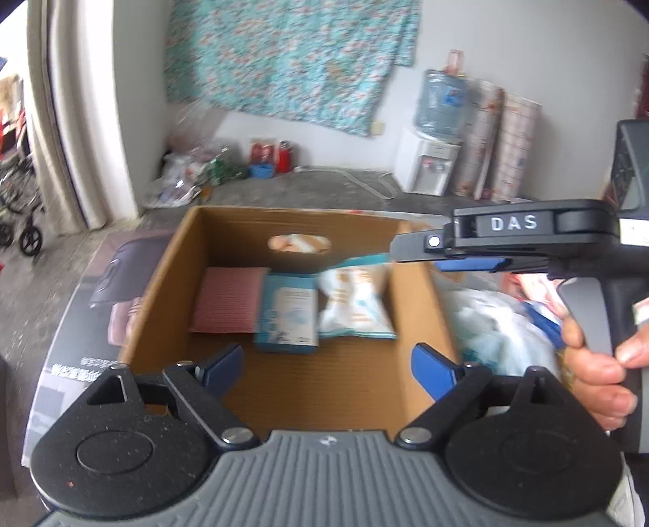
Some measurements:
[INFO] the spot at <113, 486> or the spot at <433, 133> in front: The spot at <113, 486>.
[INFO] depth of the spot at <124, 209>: 125.3 cm.
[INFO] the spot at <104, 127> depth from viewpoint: 94.3 cm.
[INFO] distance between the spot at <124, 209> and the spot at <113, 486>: 160.6 cm.
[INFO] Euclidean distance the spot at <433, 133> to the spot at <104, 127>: 167.4 cm.
